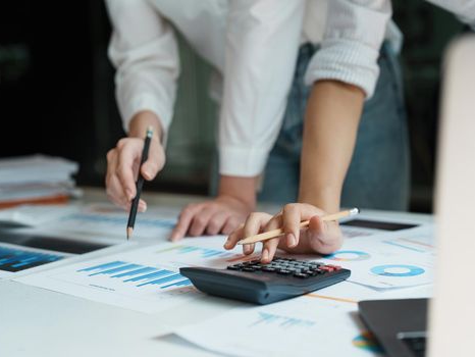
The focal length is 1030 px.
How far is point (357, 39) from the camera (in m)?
1.477
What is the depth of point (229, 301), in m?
1.124
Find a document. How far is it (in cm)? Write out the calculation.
Pixel: (140, 274)
Edges: (17, 281), (254, 256)
Apparent size = sqrt((254 - 17)^2 + (281 - 256)^2) = 238 px
Physical size ≈ 28.7 cm
Distance = focal length * physical size / apparent size = 1030 * 28.7 / 238 = 124.2 cm
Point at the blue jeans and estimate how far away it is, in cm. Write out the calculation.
Pixel: (371, 145)
Edges: (265, 173), (406, 124)
Apparent size = sqrt((406 - 265)^2 + (173 - 124)^2) = 149 px
Physical size ≈ 25.8 cm
Distance = focal length * physical size / apparent size = 1030 * 25.8 / 149 = 178.3 cm
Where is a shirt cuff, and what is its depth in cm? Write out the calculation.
Pixel: (345, 64)
Edges: (310, 61), (378, 68)
Apparent size = sqrt((378 - 310)^2 + (68 - 61)^2) = 68 px
Physical size ≈ 9.8 cm
Distance = focal length * physical size / apparent size = 1030 * 9.8 / 68 = 148.4 cm
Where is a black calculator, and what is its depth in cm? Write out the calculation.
Pixel: (265, 279)
Edges: (181, 273), (349, 275)
Apparent size = sqrt((349 - 181)^2 + (275 - 273)^2) = 168 px
Physical size ≈ 18.2 cm
Distance = focal length * physical size / apparent size = 1030 * 18.2 / 168 = 111.6 cm
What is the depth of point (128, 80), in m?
1.808
